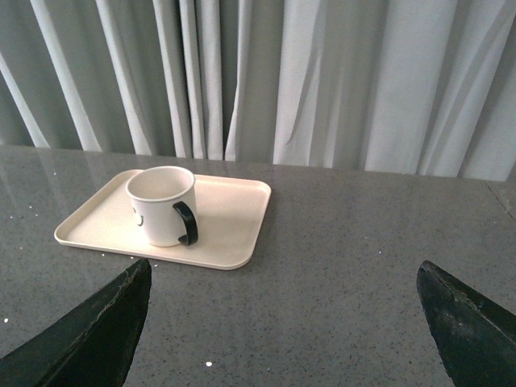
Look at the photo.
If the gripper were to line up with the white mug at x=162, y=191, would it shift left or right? left
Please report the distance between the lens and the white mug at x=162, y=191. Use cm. approximately 49.5 cm
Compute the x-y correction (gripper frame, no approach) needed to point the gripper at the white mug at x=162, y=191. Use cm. 15.7 cm to the left, 17.0 cm down
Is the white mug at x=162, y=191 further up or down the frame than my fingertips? up
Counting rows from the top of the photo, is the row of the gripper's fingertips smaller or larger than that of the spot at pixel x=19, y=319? smaller
